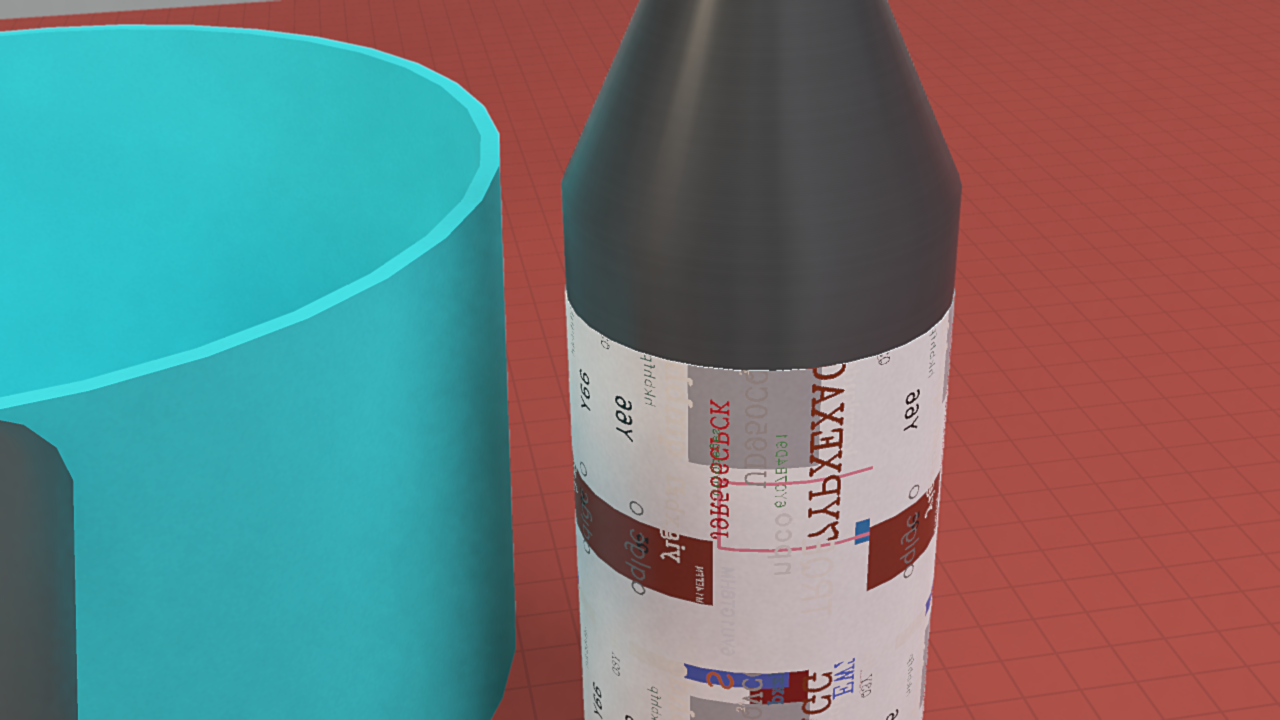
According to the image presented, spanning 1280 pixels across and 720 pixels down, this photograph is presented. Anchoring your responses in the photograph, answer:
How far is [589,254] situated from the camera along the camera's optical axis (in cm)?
20.9

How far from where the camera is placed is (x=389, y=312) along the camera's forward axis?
22.3 centimetres

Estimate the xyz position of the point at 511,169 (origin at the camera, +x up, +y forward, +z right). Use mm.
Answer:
(61, 524, -41)

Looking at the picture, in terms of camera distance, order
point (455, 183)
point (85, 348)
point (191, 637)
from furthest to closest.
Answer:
point (85, 348)
point (455, 183)
point (191, 637)

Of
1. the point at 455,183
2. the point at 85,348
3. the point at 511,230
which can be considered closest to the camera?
the point at 455,183

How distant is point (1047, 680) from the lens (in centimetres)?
29.1

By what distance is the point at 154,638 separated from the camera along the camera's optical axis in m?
0.213

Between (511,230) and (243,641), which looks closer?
(243,641)

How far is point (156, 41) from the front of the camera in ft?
1.092

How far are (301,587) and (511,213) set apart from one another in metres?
0.276

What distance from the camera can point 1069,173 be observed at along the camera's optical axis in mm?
511

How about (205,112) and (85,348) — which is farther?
(85,348)

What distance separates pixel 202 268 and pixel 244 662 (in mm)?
151

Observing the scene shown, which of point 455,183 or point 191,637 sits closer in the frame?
point 191,637

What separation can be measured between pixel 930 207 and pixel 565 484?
164 millimetres

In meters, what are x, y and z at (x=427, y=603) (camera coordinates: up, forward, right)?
(-0.037, 0.251, -0.033)

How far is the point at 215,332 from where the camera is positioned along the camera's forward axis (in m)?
0.361

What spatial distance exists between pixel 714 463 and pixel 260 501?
60 mm

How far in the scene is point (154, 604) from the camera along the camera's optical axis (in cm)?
21.1

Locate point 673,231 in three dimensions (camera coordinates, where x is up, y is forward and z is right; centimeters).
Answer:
(1.6, 19.8, 0.4)

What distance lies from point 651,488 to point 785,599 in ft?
0.078

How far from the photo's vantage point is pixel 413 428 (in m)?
0.235

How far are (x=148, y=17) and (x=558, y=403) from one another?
1.297ft
